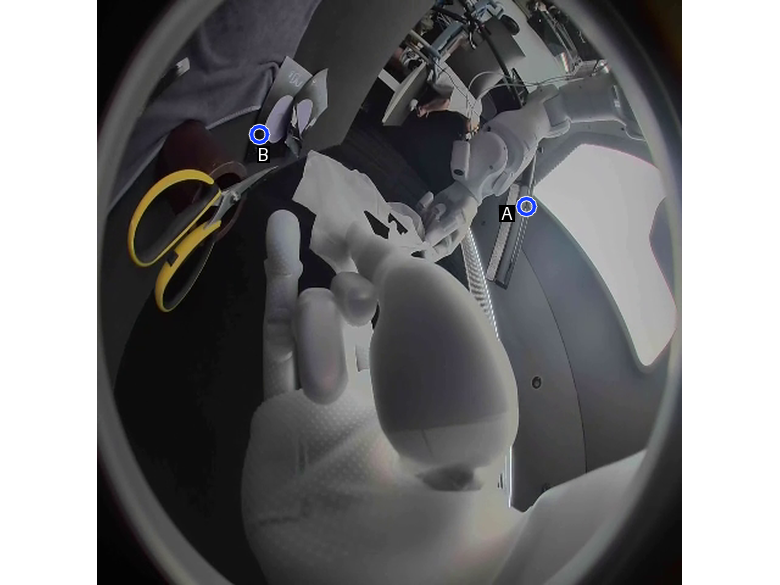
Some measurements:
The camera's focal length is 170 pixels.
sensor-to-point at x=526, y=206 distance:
429 mm
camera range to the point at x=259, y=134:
185 mm
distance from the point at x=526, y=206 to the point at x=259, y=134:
764 mm
